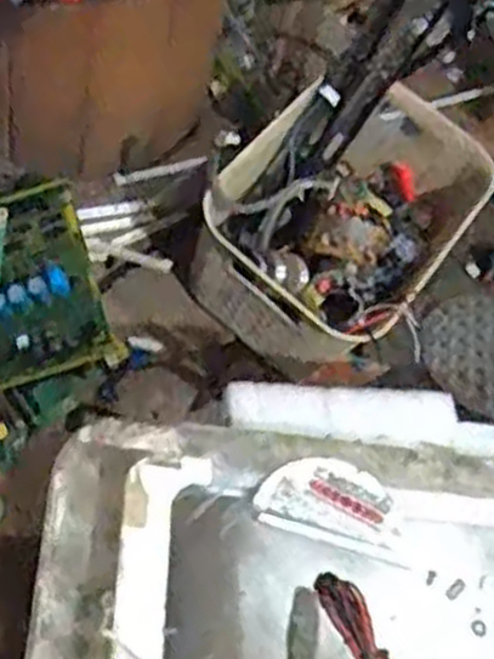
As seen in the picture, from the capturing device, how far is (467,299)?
0.979m

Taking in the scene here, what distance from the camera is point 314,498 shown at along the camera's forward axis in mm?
519

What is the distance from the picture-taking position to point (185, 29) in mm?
852

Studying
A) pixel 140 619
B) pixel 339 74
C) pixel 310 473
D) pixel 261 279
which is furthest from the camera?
pixel 339 74

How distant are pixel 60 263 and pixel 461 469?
1.441 feet

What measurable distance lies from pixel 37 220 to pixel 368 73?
0.364 metres

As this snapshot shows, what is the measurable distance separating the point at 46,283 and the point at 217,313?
0.551 feet

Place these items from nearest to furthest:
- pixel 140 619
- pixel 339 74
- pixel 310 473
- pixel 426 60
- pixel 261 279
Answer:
pixel 140 619
pixel 310 473
pixel 261 279
pixel 339 74
pixel 426 60

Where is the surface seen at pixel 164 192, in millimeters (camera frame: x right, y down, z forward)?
(-90, -150, 991)

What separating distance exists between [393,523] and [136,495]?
139 millimetres

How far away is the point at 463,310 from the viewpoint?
3.178 feet

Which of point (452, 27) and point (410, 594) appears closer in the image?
point (410, 594)

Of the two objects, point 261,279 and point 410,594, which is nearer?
point 410,594

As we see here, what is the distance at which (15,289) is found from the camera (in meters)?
0.832

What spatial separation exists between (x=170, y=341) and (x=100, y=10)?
325 mm

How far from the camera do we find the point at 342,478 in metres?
0.528

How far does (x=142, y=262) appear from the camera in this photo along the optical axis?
0.932 metres

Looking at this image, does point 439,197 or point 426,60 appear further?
point 426,60

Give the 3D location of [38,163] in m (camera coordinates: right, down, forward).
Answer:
(-0.221, -0.175, 0.941)

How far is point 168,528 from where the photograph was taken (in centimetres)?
49.9

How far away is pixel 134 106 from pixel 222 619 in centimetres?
58.0

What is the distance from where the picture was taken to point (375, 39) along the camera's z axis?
92.5cm

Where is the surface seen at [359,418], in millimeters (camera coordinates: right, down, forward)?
(68, 53, 587)
